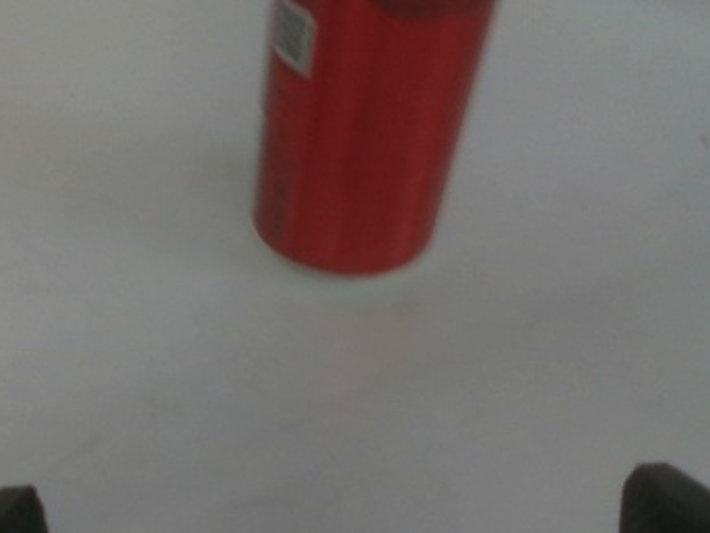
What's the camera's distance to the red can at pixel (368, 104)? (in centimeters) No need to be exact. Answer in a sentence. The distance between the lens and the red can at pixel (368, 104) is 24 centimeters.
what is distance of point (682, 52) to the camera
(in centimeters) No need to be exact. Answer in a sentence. Seen from the camera, point (682, 52) lies at a depth of 46 centimeters.
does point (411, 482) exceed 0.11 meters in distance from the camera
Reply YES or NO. YES
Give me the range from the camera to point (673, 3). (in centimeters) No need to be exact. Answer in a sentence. In this image, the depth of point (673, 3) is roughly 50 centimeters.
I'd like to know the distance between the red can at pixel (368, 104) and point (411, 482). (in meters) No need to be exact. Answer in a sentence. distance from the red can at pixel (368, 104) to point (411, 482) is roughly 0.09 meters
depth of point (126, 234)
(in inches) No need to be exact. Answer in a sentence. Point (126, 234) lies at roughly 12 inches from the camera.
